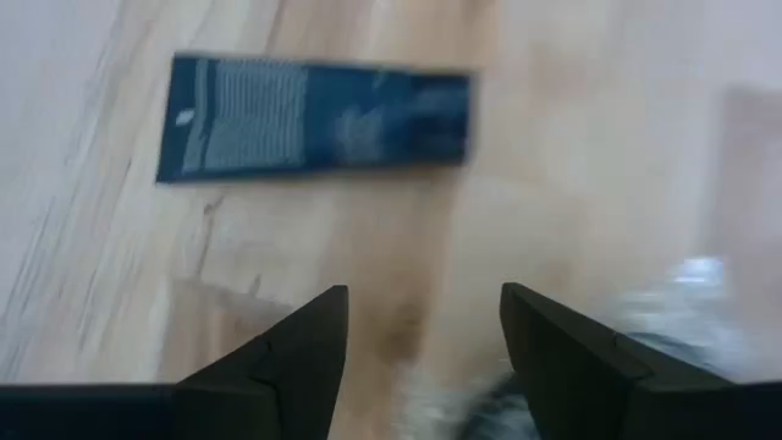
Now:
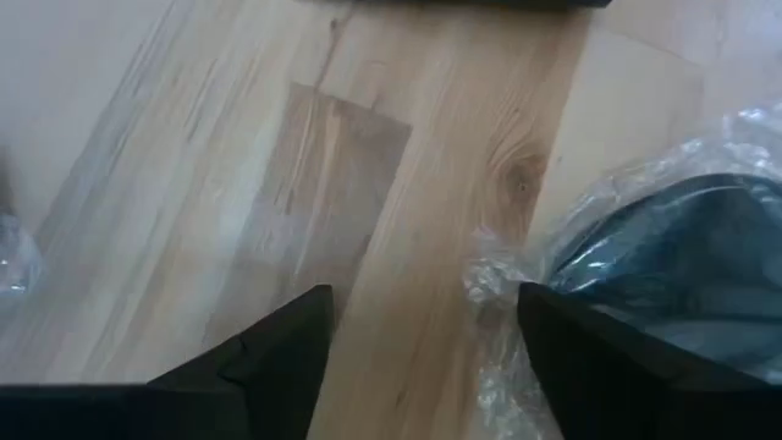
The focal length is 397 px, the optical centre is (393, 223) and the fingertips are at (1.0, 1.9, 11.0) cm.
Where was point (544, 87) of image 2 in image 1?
[421, 245]
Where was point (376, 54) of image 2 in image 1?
[252, 234]
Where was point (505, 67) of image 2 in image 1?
[381, 228]
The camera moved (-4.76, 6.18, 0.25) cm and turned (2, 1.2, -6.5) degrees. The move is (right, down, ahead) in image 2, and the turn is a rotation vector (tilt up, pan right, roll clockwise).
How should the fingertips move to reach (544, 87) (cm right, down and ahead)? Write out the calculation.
Same point in image 1: (421, 245)
Lens distortion: small
Without the rotation = (421, 245) rotated by (-2, -1.2, 6.5) degrees = (409, 261)
Parallax in y = 261 − 87 = 174 px
Pixels from centre = 261 − 223 = 38 px
Depth = (focal length × move down − pixels from centre × move ahead) / parallax = (397 × 6.18 − 38 × 0.25) / 174 = (2453.46 − 9.5) / 174 = 2443.96 / 174 = 14.0 cm
Right of the camera = (x − centre x) × depth / focal length = (544 − 393) × 14.0 / 397 = 5.3 cm
Down from the camera = (y − centre y) × depth / focal length = (87 − 223) × 14.0 / 397 = -4.8 cm
From the fingertips = (right, down, depth) − fingertips = (5.3, -4.8, 14.0) − (1.0, 1.9, 11.0) = (4.3, -6.7, 3.0) cm
Between the fingers? no
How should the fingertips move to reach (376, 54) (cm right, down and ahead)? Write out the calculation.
Same point in image 1: (252, 234)
Lens distortion: small
Without the rotation = (252, 234) rotated by (-2, -1.2, 6.5) degrees = (241, 231)
Parallax in y = 231 − 54 = 177 px
Pixels from centre = 231 − 223 = 8 px
Depth = (focal length × move down − pixels from centre × move ahead) / parallax = (397 × 6.18 − 8 × 0.25) / 177 = (2453.46 − 2) / 177 = 2451.46 / 177 = 13.9 cm
Right of the camera = (x − centre x) × depth / focal length = (376 − 393) × 13.9 / 397 = -0.6 cm
Down from the camera = (y − centre y) × depth / focal length = (54 − 223) × 13.9 / 397 = -5.9 cm
From the fingertips = (right, down, depth) − fingertips = (-0.6, -5.9, 13.9) − (1.0, 1.9, 11.0) = (-1.6, -7.8, 2.9) cm
Between the fingers? no
